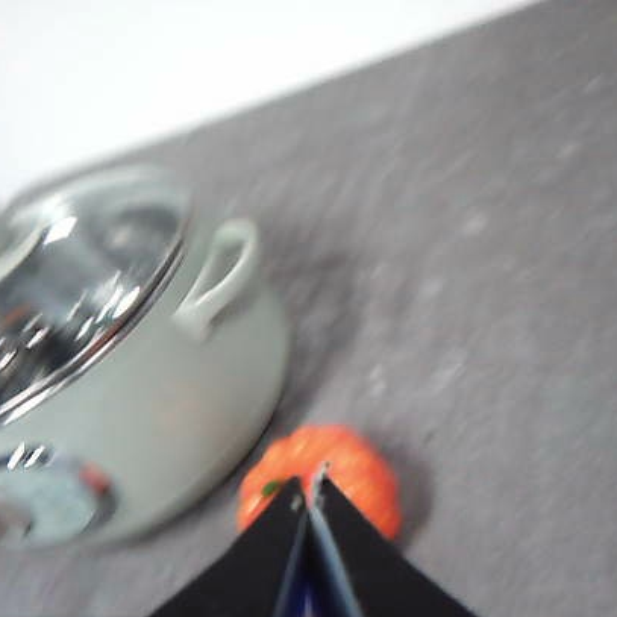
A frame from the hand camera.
Input: How far apart sideways are the gripper tips and the pot seen at (x=93, y=387), and in what direction, in inches? Number only. Count left as positive.
Output: 4.2
Input: How far should the end effector advance along its axis to be level with the pot seen at (x=93, y=387), in inches? Number only.
Output: 7.9
